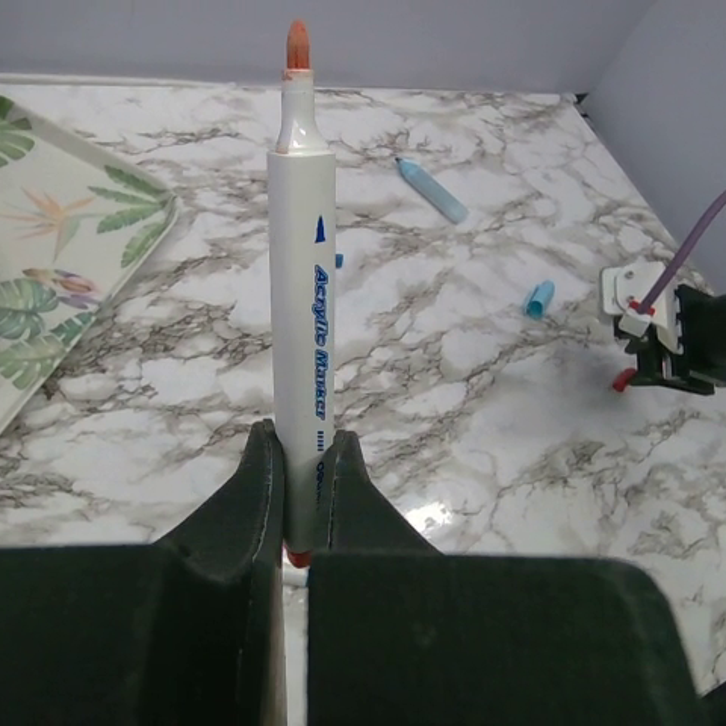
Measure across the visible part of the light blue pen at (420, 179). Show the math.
Real span ~ 10.4 cm
Opposite edges: (395, 157), (464, 219)
Span in pixels = sqrt((464 - 395)**2 + (219 - 157)**2) = 93 px
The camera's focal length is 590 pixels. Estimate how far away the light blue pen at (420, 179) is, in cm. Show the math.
Depth = focal length * real span / span in pixels = 590 * 10.4 / 93 = 66.0 cm
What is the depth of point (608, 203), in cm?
75.7
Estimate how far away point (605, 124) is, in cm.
88.7
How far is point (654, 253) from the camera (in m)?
0.730
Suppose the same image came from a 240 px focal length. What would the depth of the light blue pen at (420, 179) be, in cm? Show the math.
Depth = focal length * real span / span in pixels = 240 * 10.4 / 93 = 26.8 cm
